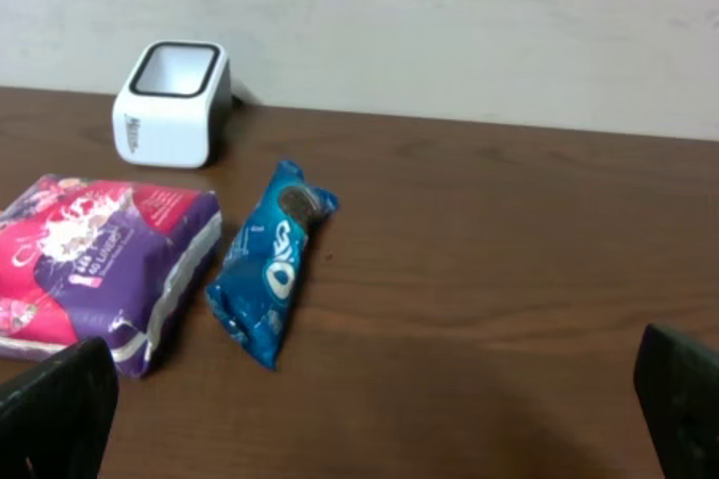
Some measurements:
Q: How far forward, along the gripper's axis, is the blue packet near (252, 290) from the tips of the jaws (m)?
A: Around 0.177 m forward.
Q: The blue packet near (252, 290) sideways from the fingers: how far (m)?
A: 0.067 m left, approximately.
